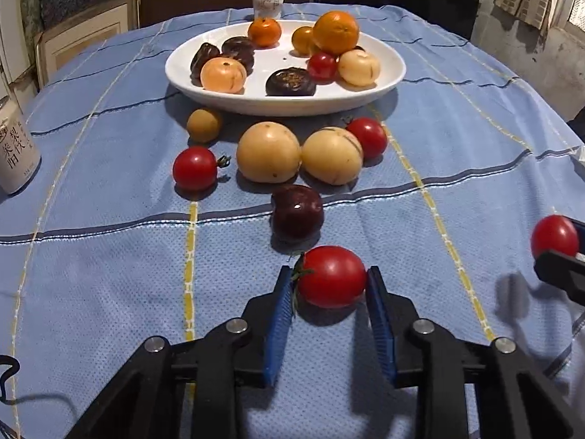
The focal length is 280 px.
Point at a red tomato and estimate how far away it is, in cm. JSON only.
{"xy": [334, 282], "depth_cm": 11.1}
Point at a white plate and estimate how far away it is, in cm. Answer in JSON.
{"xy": [331, 97], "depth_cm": 18.5}
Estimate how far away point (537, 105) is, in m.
0.313
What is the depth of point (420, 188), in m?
0.190
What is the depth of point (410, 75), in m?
0.321
